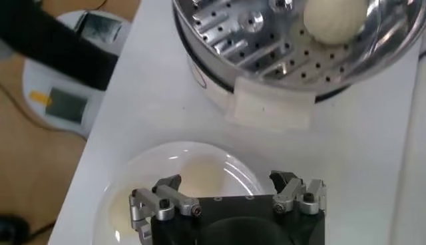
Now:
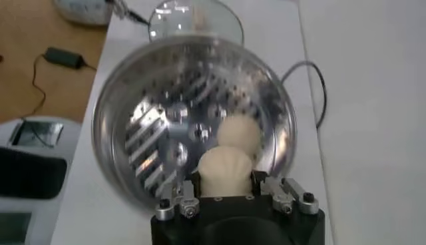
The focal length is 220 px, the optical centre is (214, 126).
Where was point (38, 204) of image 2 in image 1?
[93, 92]
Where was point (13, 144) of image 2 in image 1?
[78, 31]
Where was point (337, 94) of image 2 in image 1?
out of view
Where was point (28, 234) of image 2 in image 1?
[83, 116]
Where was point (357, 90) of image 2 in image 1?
out of view
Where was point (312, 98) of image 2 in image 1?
out of view
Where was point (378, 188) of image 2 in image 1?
out of view
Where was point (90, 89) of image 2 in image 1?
out of view
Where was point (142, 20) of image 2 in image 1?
out of view
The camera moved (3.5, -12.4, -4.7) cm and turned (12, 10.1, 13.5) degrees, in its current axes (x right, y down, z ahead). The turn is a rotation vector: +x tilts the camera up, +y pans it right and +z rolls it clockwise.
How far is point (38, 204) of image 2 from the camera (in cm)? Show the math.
Match in image 1: (93, 92)
Lens distortion: small
Without the rotation = (93, 92) rotated by (-12, -10.1, -13.5) degrees = (36, 175)
Parallax in y = 175 − 204 = -29 px
Pixels from centre = 175 − 126 = 49 px
Depth = (focal length × move down − pixels from centre × move ahead) ÷ parallax = (220 × (-12.4) − 49 × (-4.7)) ÷ (-29) = (-2728 − (-230.3)) ÷ (-29) = -2497.7 ÷ (-29) = 86.1 cm
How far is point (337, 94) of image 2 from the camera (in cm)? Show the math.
Match in image 1: out of view, so can't triangulate
Depth ≈ 59.2 cm
